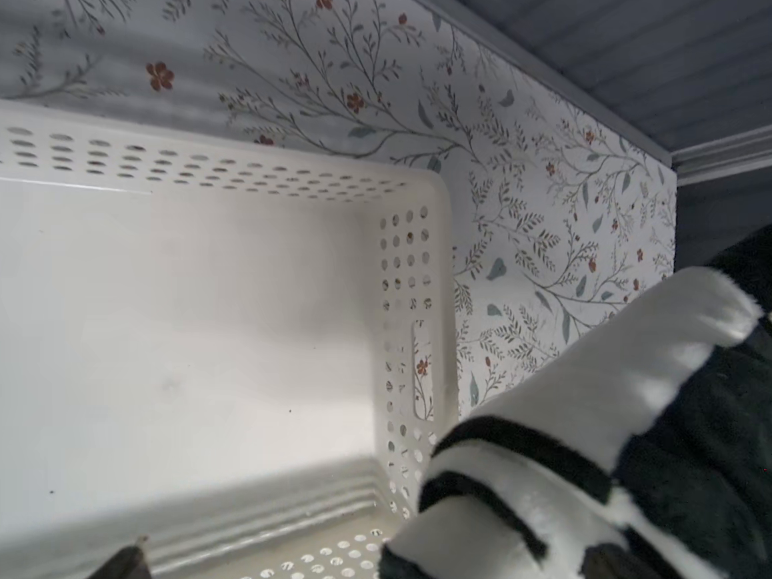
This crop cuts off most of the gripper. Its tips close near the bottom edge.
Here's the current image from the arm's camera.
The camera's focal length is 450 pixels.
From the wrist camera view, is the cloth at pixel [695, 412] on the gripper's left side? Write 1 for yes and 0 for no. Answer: 0
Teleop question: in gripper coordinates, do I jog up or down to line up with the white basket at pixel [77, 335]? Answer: down
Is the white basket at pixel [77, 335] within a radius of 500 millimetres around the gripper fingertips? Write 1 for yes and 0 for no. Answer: 1
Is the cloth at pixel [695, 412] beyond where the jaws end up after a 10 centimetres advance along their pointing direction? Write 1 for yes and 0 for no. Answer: 0
